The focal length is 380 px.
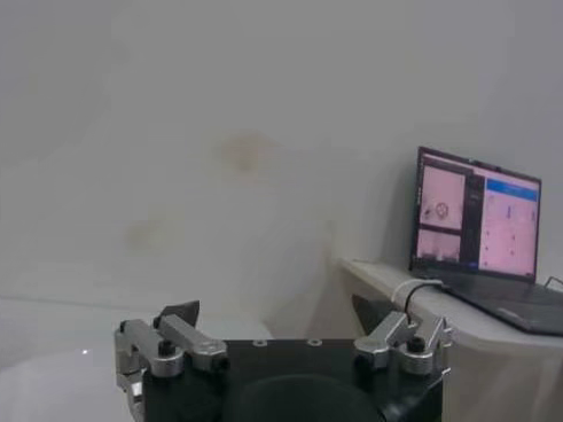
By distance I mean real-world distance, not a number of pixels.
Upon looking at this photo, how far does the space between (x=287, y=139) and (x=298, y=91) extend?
91mm

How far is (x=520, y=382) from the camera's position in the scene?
992mm

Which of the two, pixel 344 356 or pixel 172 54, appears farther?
pixel 172 54

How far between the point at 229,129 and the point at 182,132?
8.5cm

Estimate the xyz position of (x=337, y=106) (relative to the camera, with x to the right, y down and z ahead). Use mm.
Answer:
(108, -204, 745)

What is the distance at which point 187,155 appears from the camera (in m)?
0.672

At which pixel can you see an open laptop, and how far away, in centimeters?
[487, 234], 83.6 centimeters

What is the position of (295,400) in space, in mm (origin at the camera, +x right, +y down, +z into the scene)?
(5, 65, 127)

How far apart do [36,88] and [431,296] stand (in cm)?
71.3

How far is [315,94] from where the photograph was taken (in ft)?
2.388

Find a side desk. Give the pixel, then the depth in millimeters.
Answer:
(490, 329), 509 millimeters

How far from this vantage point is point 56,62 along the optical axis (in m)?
0.587

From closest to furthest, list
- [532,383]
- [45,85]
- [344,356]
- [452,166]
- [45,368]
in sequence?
[344,356] < [45,368] < [45,85] < [452,166] < [532,383]

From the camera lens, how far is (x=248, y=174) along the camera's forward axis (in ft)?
2.339

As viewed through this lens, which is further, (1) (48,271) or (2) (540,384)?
(2) (540,384)

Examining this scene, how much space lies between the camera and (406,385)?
0.145 metres

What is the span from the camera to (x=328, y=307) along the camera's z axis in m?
0.819

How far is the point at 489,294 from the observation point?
2.209ft

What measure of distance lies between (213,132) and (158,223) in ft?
0.630
